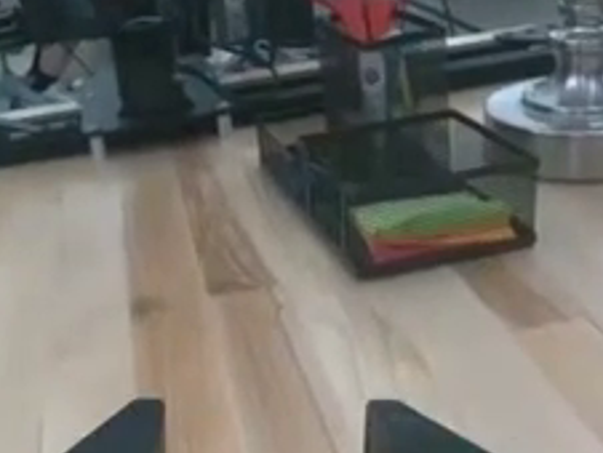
Does the organizer at pixel [409, 185] come in narrower than 30 centimetres?
a: Yes
b: No
Answer: a
Which way, right or left, should the organizer at pixel [409, 185] be shifted to be centred horizontally in the image?
a: left
b: right
Answer: a
